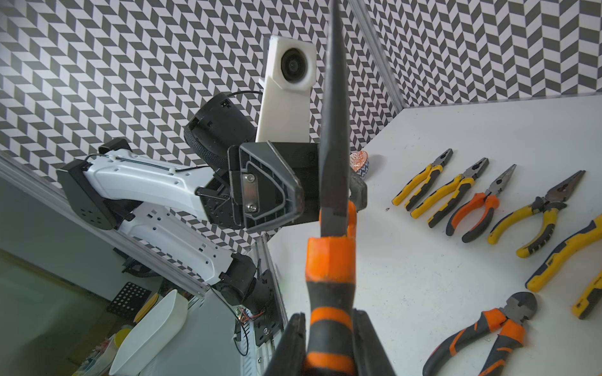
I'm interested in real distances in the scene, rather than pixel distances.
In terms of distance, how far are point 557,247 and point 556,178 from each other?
0.124 metres

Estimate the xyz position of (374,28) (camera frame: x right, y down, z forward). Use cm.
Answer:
(25.0, -49.6, 72.3)

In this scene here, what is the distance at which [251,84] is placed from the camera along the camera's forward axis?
66.6cm

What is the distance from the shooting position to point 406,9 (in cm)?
58.8

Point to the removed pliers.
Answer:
[471, 186]

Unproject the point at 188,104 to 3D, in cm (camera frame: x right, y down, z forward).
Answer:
(-31.4, -21.9, 63.8)

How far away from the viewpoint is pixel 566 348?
0.187 m

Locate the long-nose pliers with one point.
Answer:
(330, 262)

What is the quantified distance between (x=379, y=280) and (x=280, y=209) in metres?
0.302

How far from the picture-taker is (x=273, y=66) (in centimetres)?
17.3

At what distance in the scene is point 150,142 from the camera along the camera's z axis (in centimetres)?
64.1

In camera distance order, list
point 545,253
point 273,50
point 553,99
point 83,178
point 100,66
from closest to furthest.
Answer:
point 273,50
point 545,253
point 83,178
point 553,99
point 100,66

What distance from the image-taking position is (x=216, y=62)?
625 millimetres

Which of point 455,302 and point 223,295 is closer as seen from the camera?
point 455,302

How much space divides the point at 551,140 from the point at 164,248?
729mm

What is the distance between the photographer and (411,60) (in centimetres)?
66.7

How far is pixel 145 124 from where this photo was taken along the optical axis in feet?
2.057

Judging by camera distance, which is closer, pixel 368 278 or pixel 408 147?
pixel 368 278

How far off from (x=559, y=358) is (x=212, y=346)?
62.7 centimetres
